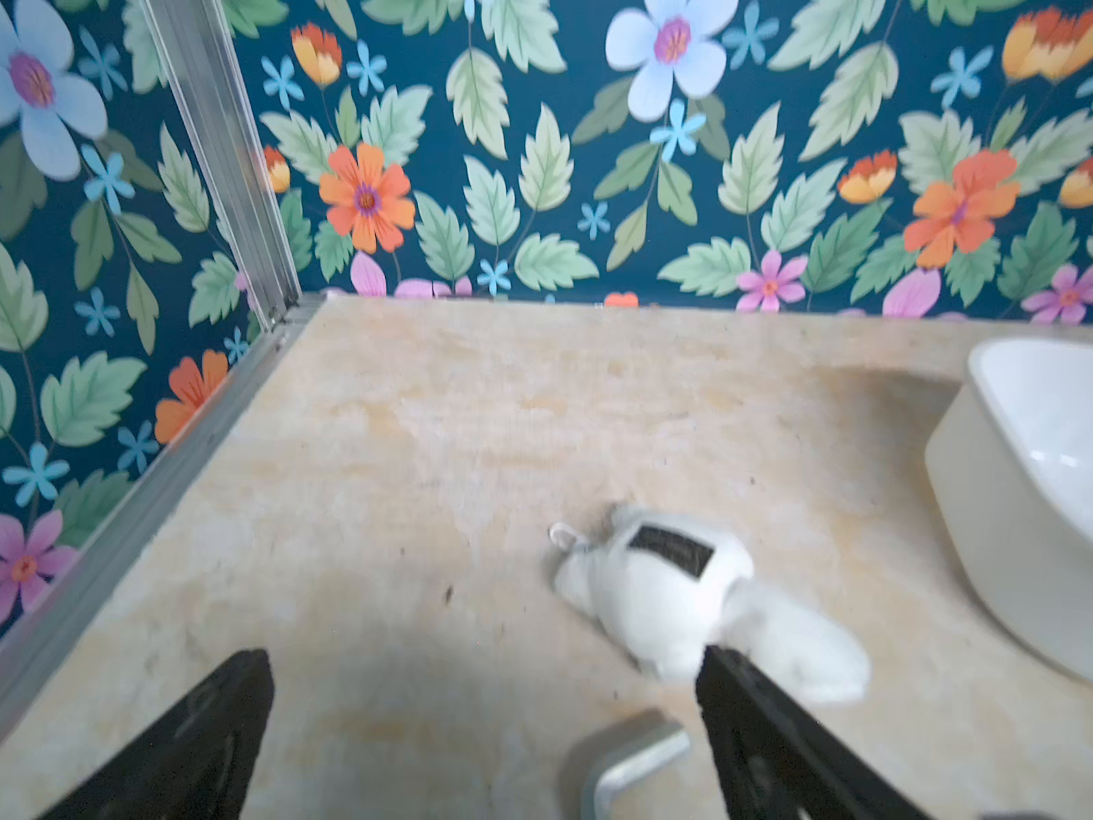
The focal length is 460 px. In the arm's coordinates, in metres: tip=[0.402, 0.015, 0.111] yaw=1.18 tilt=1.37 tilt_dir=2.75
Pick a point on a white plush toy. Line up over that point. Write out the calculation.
White plush toy: at (671, 593)
Spot straight below the gripper: (499, 816)
Offset right in the picture ≈ 0.067 m
Offset up in the picture ≈ 0.053 m
Picture right, in the arm's axes = (cos(yaw), sin(yaw)) = (cos(1.18), sin(1.18)) = (0.381, 0.925)
Picture up, in the arm's axes = (-sin(yaw), cos(yaw)) = (-0.925, 0.381)
Move = offset right × picture right + offset up × picture up = 0.067 × (0.381, 0.925) + 0.053 × (-0.925, 0.381) = (-0.023, 0.082) m
Target = tip + move = (0.402, 0.015) + (-0.023, 0.082) = (0.379, 0.097) m
Length of the move = √((-0.023)² + 0.082²) = 0.085 m
Lined up to begin with (within 0.02 m)? 0.085 ≥ 0.02, so no
